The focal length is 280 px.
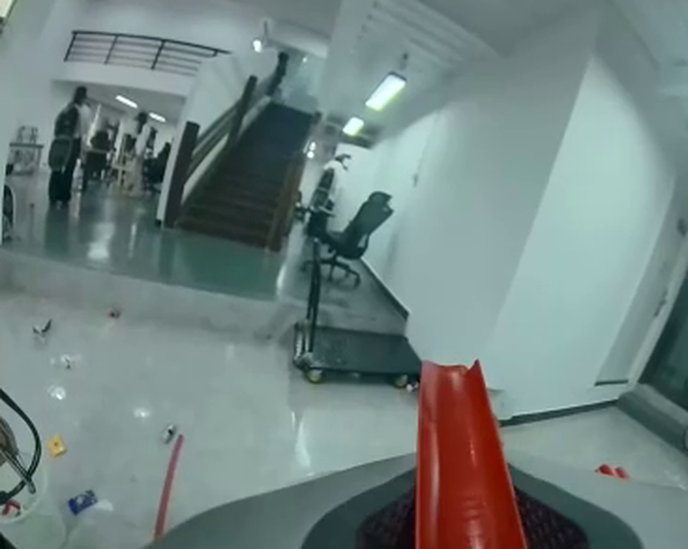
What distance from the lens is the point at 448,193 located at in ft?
7.82

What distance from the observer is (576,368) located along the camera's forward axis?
1709mm

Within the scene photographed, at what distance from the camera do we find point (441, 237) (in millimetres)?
2334

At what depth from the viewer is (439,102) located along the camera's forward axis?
10.410 ft

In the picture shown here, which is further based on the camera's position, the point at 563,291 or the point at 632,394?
the point at 632,394

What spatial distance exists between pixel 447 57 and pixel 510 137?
70.30 inches

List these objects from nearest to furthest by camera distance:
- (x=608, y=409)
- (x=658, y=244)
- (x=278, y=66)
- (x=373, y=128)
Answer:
(x=658, y=244) → (x=608, y=409) → (x=373, y=128) → (x=278, y=66)

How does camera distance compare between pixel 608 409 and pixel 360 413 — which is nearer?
pixel 360 413

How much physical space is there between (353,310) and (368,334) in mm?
282

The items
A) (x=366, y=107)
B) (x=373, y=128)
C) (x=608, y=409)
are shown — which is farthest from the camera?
(x=373, y=128)

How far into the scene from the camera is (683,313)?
70.95 inches

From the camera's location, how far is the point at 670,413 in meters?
1.60

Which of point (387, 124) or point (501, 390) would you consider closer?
point (501, 390)

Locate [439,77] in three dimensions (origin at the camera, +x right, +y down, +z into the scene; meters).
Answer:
(1.020, -2.560, 3.189)

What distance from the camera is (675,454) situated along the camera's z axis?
3.894 ft

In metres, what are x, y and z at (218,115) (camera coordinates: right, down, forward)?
(-2.154, -2.540, 4.580)

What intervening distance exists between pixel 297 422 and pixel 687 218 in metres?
4.31

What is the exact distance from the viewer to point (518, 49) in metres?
1.83

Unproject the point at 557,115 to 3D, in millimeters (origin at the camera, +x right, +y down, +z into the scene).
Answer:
(1184, -1032, 1291)

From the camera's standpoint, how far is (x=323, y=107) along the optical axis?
5450 millimetres

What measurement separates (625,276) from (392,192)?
3097 millimetres

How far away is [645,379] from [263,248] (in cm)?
554.0

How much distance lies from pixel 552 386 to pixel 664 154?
2.31m
